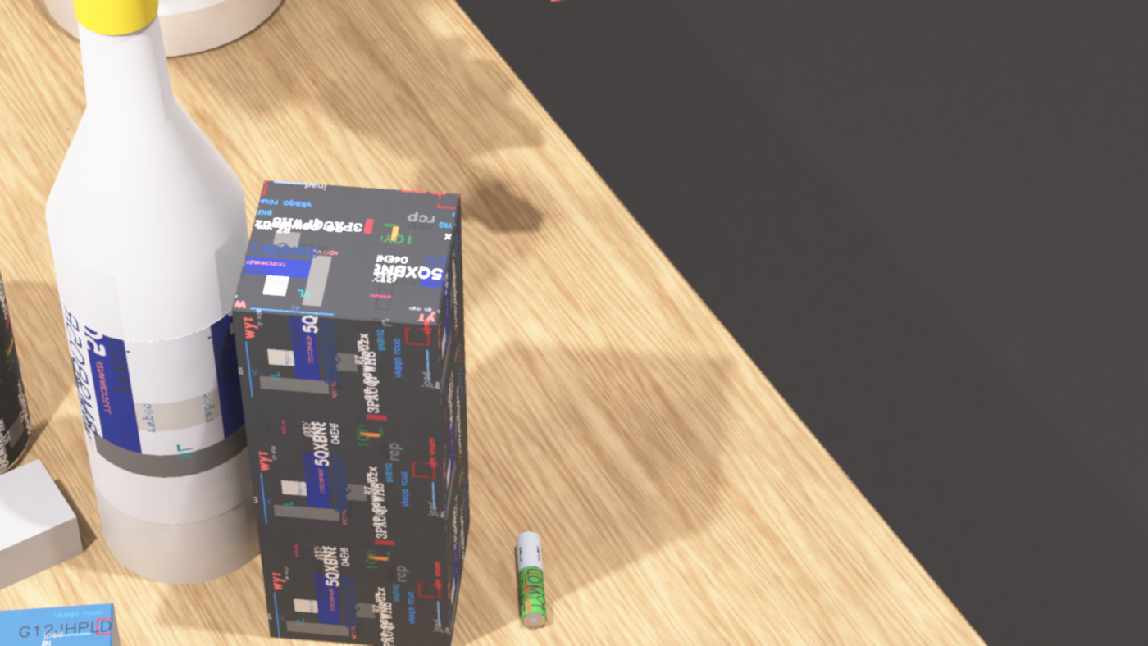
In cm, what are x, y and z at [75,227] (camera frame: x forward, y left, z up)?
(102.7, 18.7, 3.6)

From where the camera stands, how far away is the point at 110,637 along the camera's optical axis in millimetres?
1049

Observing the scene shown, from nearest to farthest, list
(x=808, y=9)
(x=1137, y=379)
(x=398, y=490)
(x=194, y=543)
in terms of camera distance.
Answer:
1. (x=398, y=490)
2. (x=194, y=543)
3. (x=1137, y=379)
4. (x=808, y=9)

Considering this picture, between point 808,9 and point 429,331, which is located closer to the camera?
point 429,331

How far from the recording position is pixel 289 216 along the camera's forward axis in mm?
1032

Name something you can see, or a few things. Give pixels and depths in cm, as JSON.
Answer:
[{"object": "box", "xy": [357, 411], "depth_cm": 103.2}]

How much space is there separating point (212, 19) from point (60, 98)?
3.39 inches

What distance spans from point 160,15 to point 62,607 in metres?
0.409

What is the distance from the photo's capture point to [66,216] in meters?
1.029

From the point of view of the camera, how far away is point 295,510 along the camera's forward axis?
1078mm

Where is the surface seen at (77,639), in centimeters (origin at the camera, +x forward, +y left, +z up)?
(104.8, 19.0, -12.1)

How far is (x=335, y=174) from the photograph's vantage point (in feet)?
4.383

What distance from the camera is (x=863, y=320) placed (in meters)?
2.329

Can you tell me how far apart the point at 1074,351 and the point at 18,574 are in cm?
132.7

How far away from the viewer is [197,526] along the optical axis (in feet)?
3.722

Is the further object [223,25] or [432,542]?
[223,25]

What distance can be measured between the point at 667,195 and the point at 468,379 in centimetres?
120.7

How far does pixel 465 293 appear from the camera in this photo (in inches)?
50.41
